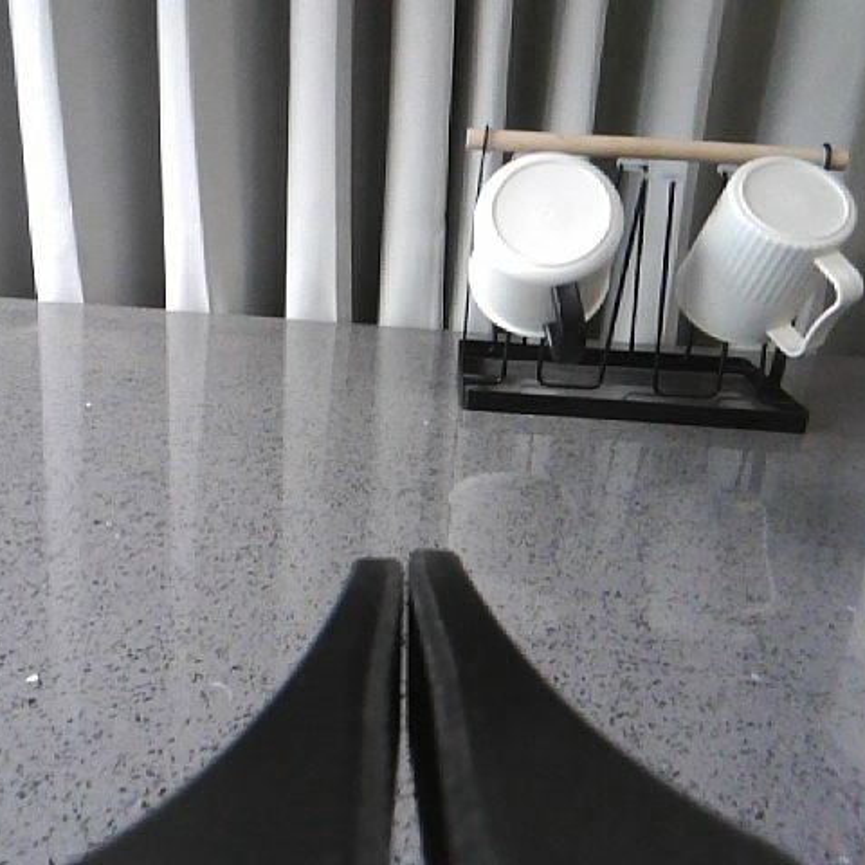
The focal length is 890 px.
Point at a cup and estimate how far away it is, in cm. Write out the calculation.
Pixel: (783, 217)
Opposite edges: (709, 219), (855, 302)
Apparent size = √((855 − 709)² + (302 − 219)²) = 168 px
Physical size ≈ 9.5 cm
Depth = focal length × physical size / apparent size = 890 × 9.5 / 168 = 50.3 cm
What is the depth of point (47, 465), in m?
0.462
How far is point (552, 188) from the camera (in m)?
0.515
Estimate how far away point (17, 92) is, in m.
0.761
